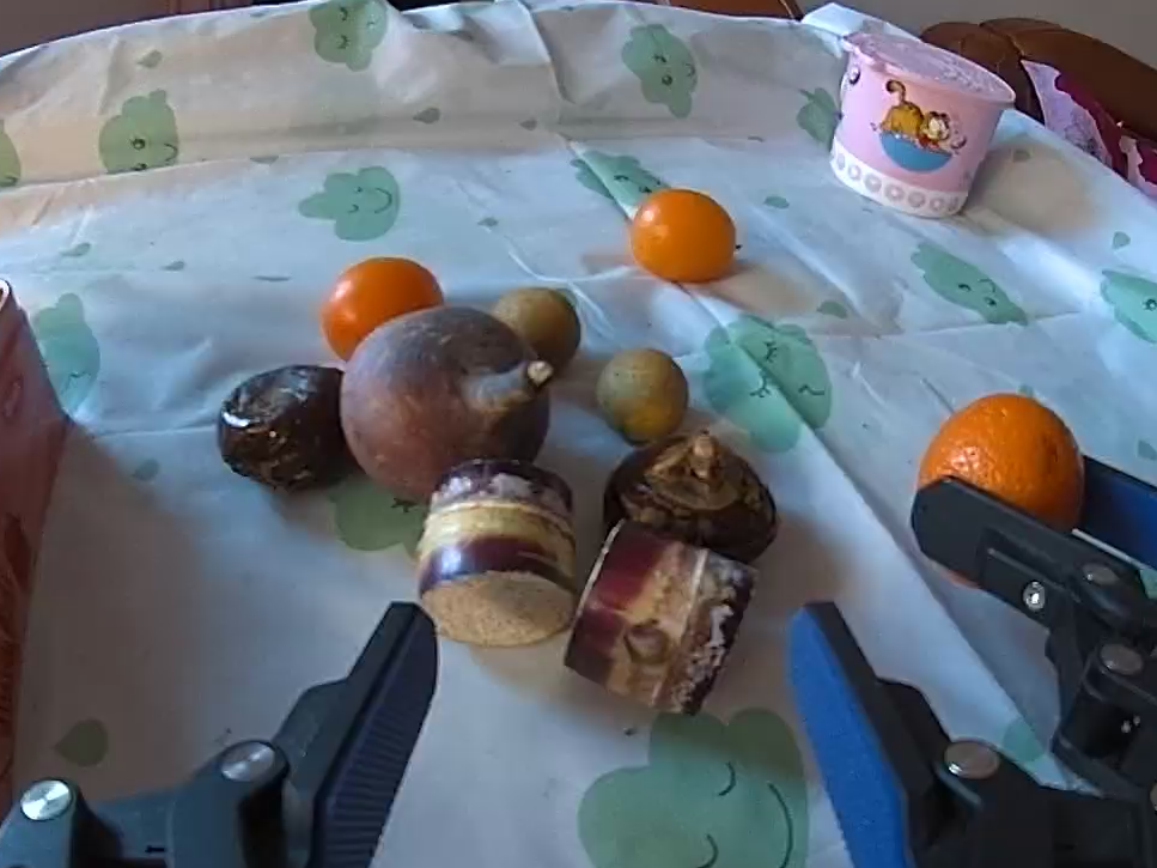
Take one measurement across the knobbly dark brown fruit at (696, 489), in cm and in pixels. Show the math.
Real size ≈ 4.0 cm
Endpoints: (615, 470), (776, 509)
Size in pixels = √((776 − 615)² + (509 − 470)²) = 166 px
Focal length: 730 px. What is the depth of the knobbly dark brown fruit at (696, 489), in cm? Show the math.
Depth = focal length × real size / size in pixels = 730 × 4.0 / 166 = 17.6 cm
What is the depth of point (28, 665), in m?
0.121
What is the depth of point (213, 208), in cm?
27.0
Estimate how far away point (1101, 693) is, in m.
0.080
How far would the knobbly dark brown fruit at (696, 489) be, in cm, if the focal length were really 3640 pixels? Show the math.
Depth = focal length × real size / size in pixels = 3640 × 4.0 / 166 = 87.7 cm
